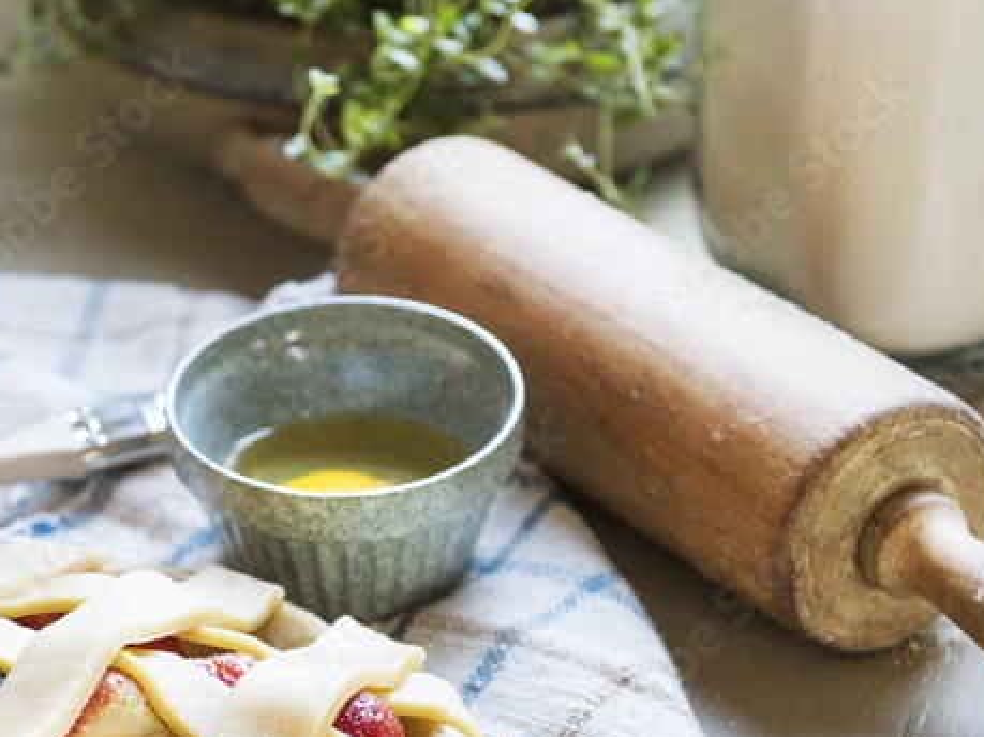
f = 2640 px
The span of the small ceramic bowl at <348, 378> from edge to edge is 8.7 centimeters.
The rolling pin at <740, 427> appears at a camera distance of 62.6 centimeters.
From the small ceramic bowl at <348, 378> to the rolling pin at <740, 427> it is 10.6 centimeters.
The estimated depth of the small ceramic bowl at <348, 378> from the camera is 67.9 centimeters.
